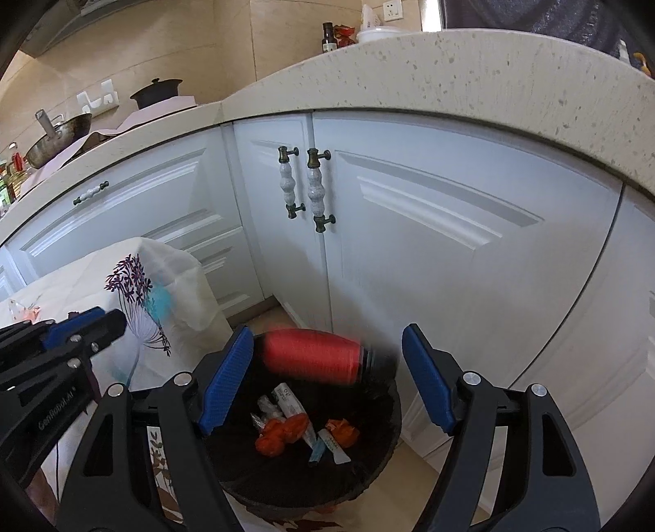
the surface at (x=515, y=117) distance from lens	4 in.
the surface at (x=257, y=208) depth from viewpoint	26 in.
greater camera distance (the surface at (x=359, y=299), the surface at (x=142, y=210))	The surface at (x=142, y=210).
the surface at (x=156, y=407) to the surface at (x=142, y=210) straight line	27 in.
